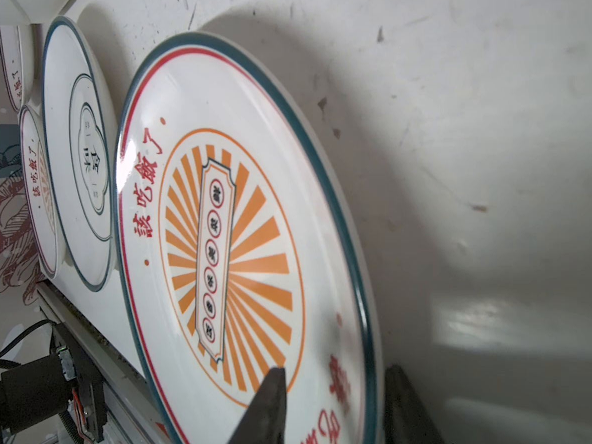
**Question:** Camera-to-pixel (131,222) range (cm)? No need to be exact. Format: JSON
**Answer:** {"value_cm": 20}

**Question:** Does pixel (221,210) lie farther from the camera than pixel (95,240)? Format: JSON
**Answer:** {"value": false}

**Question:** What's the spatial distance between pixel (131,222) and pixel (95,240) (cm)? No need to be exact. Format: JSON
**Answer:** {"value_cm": 11}

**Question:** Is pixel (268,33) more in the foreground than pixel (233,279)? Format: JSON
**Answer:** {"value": true}

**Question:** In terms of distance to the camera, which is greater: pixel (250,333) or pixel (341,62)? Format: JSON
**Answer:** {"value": "pixel (250,333)"}

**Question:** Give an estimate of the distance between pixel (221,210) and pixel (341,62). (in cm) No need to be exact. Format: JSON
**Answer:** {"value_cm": 8}

